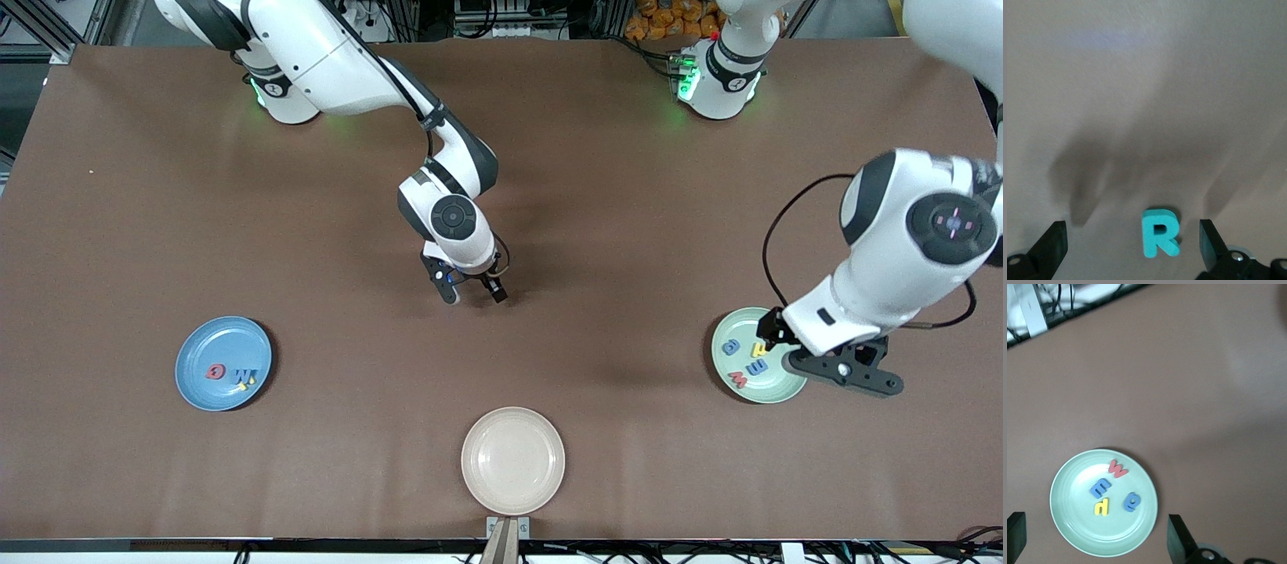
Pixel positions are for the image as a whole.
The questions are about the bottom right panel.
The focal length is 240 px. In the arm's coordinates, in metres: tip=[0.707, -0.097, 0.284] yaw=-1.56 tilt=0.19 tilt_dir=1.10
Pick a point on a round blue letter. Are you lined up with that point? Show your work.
Round blue letter: pixel (1132, 501)
Going straight down, the gripper lands at: (1132, 468)
Offset right in the picture ≈ -0.003 m
Offset up in the picture ≈ -0.062 m
Picture right, in the arm's axes = (cos(yaw), sin(yaw)) = (cos(-1.56), sin(-1.56)) = (0.011, -1.000)
Picture up, in the arm's axes = (-sin(yaw), cos(yaw)) = (1.000, 0.011)
Move = offset right * picture right + offset up * picture up = -0.003 * (0.011, -1.000) + (-0.062) * (1.000, 0.011) = (-0.062, 0.002) m
Goal = tip + move = (0.707, -0.097) + (-0.062, 0.002) = (0.645, -0.095) m
Distance to move = sqrt((-0.062)^2 + 0.002^2) = 0.062 m
Lined up (within 0.02 m)? 0.062 >= 0.02, so no
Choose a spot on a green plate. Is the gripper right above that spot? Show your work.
Green plate: pixel (1080, 526)
Going straight down, the gripper lands at: (1132, 468)
Offset right in the picture ≈ -0.105 m
Offset up in the picture ≈ -0.114 m
Picture right, in the arm's axes = (cos(yaw), sin(yaw)) = (cos(-1.56), sin(-1.56)) = (0.011, -1.000)
Picture up, in the arm's axes = (-sin(yaw), cos(yaw)) = (1.000, 0.011)
Move = offset right * picture right + offset up * picture up = -0.105 * (0.011, -1.000) + (-0.114) * (1.000, 0.011) = (-0.115, 0.104) m
Goal = tip + move = (0.707, -0.097) + (-0.115, 0.104) = (0.592, 0.007) m
Distance to move = sqrt((-0.115)^2 + 0.104^2) = 0.155 m
Lined up (within 0.02 m)? 0.155 >= 0.02, so no
